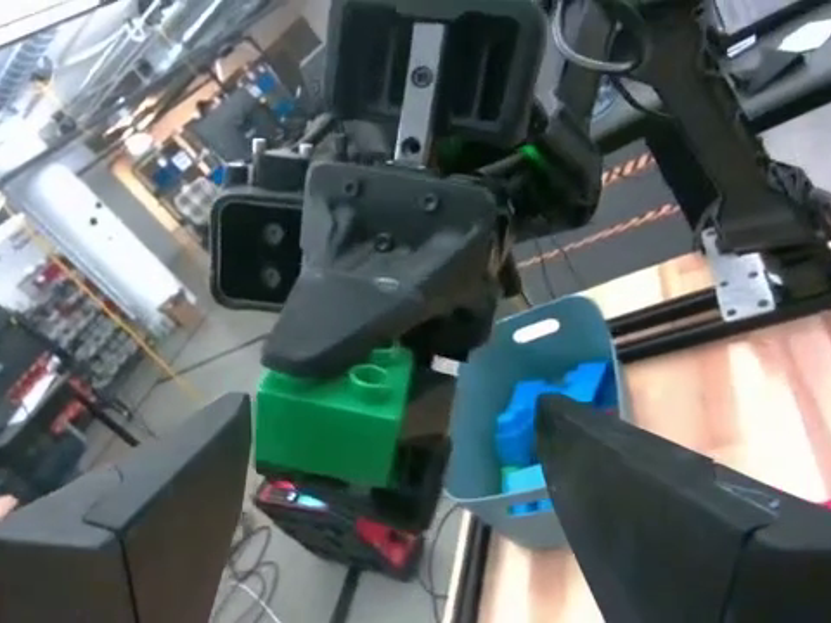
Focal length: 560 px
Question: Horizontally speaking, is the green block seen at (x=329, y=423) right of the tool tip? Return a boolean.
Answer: False

